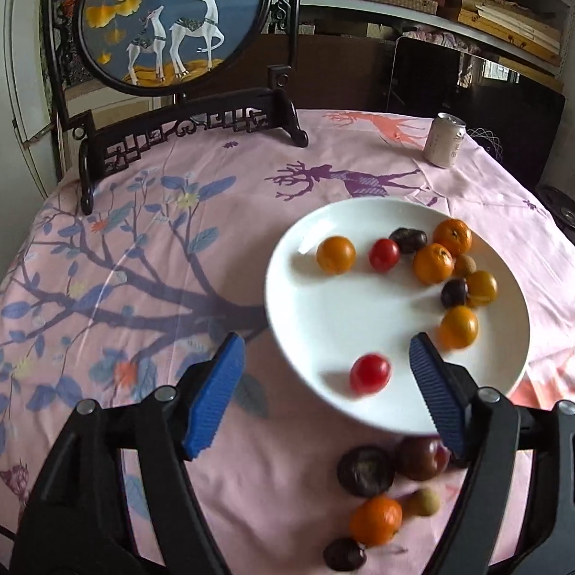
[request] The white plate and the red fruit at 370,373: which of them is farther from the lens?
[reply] white plate
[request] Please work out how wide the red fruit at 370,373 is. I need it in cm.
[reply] 3.0
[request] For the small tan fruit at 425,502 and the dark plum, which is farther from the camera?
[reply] dark plum
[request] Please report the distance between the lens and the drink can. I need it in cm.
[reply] 45.2
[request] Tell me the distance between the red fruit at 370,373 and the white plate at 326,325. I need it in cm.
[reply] 6.8
